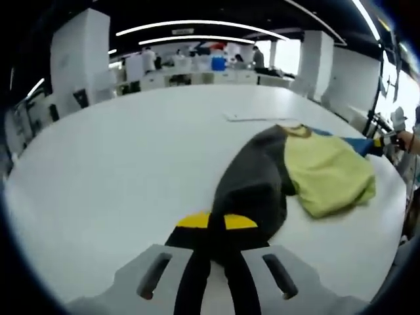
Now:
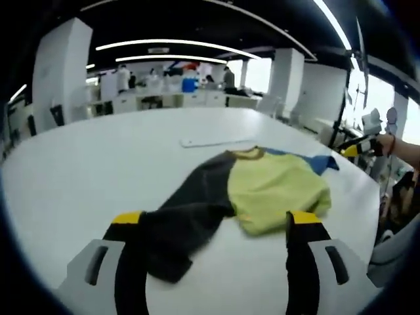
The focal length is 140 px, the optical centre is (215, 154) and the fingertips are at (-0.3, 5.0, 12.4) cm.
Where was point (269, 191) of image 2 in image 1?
[325, 171]
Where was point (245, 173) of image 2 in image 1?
[298, 151]
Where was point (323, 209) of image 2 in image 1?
[368, 197]
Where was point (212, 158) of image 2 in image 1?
[263, 132]
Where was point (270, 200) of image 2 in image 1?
[328, 181]
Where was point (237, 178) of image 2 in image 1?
[292, 155]
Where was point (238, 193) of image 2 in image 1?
[297, 171]
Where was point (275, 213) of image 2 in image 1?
[334, 195]
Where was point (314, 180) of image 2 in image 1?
[363, 164]
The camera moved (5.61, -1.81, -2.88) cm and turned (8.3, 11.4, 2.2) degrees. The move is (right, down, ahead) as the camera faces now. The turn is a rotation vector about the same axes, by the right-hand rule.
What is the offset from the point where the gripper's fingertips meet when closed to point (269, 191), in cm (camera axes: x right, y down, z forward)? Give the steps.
Match in image 1: (325, 171)
Lens distortion: too large to triangulate
Depth ~ 25.9 cm
Right of the camera ~ 10.9 cm
Down from the camera ~ 7.5 cm
Offset = (right, down, depth) - fingertips = (10.9, 7.5, 25.9) - (-0.3, 5.0, 12.4) = (11.2, 2.5, 13.5) cm
Between the fingers? no
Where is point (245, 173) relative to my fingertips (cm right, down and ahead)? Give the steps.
Match in image 1: (298, 151)
Lens distortion: too large to triangulate
Depth ~ 32.3 cm
Right of the camera ~ 7.1 cm
Down from the camera ~ 4.6 cm
Offset = (right, down, depth) - fingertips = (7.1, 4.6, 32.3) - (-0.3, 5.0, 12.4) = (7.4, -0.4, 19.9) cm
Between the fingers? no
